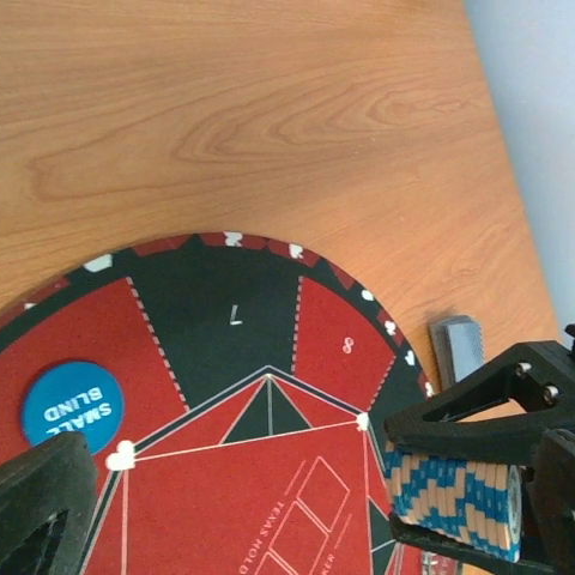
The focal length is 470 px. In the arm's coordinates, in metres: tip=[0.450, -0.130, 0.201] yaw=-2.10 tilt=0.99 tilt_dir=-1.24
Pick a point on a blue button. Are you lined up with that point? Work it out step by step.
Blue button: pixel (77, 395)
Spot straight below the gripper: (41, 431)
Error right in the picture ≈ 0.015 m
Error up in the picture ≈ 0.017 m
Picture right, in the arm's axes = (cos(yaw), sin(yaw)) = (cos(-2.10), sin(-2.10)) = (-0.505, -0.863)
Picture up, in the arm's axes = (-sin(yaw), cos(yaw)) = (0.863, -0.505)
Move = error right · picture right + error up · picture up = 0.015 · (-0.505, -0.863) + 0.017 · (0.863, -0.505) = (0.007, -0.022) m
New position = tip + move = (0.450, -0.130) + (0.007, -0.022) = (0.457, -0.152) m
Length of the move = √(0.007² + (-0.022)²) = 0.023 m
Lined up (within 0.02 m)? 0.023 ≥ 0.02, so no
